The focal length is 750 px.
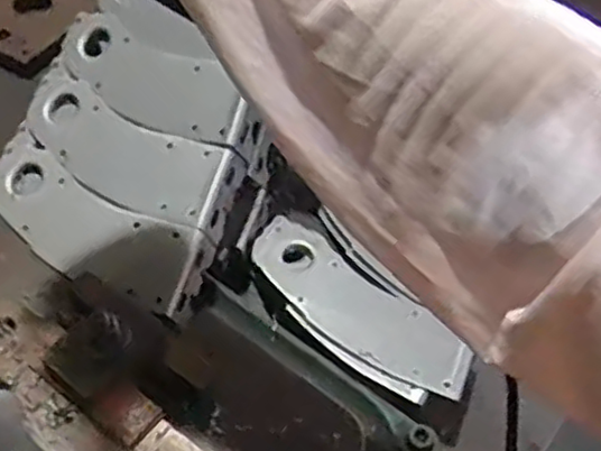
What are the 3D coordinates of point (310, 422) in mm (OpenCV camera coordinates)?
(6, 118, 448)

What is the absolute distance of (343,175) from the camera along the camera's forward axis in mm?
265

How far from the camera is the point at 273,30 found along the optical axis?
0.26 meters

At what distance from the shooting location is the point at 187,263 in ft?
1.62

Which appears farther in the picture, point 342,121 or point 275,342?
point 275,342

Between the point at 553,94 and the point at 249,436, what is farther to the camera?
the point at 249,436

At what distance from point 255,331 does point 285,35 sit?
0.943ft

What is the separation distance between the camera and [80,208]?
521 millimetres

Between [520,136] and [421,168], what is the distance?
34mm

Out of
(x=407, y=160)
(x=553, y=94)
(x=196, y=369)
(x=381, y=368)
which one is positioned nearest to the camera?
(x=553, y=94)

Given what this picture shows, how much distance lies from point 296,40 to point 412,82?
43 mm

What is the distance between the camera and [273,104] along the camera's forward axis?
10.43 inches

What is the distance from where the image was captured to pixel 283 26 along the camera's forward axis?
9.91 inches

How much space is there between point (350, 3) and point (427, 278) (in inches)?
3.89

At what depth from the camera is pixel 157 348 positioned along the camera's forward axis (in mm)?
454

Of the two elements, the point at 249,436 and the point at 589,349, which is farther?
the point at 249,436

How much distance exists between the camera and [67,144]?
54.2cm

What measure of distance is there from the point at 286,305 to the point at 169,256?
9.9 cm

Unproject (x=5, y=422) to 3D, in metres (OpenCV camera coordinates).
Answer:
(-0.125, 0.083, 0.312)

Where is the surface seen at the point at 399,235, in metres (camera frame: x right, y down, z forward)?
(0.035, 0.003, 0.263)

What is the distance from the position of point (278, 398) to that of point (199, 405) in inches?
1.90

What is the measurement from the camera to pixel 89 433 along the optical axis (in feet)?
1.35

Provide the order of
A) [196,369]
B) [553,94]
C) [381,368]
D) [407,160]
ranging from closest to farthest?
[553,94], [407,160], [196,369], [381,368]
